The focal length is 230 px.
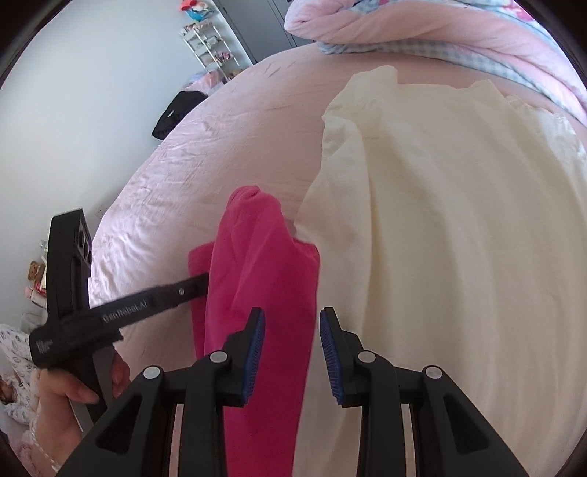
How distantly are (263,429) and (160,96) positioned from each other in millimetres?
2233

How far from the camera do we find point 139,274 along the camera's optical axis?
26.5 centimetres

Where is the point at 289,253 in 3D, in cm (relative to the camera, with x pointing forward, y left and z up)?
(13.3, 0.2, 0.1)

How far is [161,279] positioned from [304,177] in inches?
7.90

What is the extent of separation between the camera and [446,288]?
124mm

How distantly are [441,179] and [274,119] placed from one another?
275 millimetres

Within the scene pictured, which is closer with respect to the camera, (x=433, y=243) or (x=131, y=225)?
(x=433, y=243)

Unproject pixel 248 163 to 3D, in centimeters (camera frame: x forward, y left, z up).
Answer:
(27.7, 5.8, 12.0)

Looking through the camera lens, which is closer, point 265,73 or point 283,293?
point 283,293

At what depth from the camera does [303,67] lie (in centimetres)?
45.5

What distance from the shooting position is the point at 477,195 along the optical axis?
0.141m

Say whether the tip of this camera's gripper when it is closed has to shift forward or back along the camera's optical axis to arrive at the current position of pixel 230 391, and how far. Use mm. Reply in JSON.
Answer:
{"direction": "back", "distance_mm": 72}

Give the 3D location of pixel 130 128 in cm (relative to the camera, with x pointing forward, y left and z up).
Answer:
(126.3, 131.6, 101.6)

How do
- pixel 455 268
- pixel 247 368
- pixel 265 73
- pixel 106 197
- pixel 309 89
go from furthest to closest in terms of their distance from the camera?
pixel 106 197 > pixel 265 73 > pixel 309 89 > pixel 455 268 > pixel 247 368

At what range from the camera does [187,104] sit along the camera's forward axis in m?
1.352

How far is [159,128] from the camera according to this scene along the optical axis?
4.484 ft

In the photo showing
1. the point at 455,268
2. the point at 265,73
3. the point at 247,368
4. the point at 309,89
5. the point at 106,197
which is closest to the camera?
the point at 247,368

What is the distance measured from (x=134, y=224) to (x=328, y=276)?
38.4 cm

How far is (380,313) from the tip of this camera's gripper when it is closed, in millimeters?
55

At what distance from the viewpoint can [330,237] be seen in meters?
0.161

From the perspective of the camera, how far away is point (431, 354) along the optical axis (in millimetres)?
109

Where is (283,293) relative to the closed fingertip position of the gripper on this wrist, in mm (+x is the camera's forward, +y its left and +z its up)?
(-1, 7, 15)

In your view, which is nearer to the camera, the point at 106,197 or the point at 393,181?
the point at 393,181

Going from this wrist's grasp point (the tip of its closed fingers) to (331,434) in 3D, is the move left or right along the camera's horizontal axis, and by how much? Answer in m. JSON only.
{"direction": "right", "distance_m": 0.022}

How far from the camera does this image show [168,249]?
258mm

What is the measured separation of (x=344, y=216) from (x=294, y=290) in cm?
6.9

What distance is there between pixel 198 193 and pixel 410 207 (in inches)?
10.45
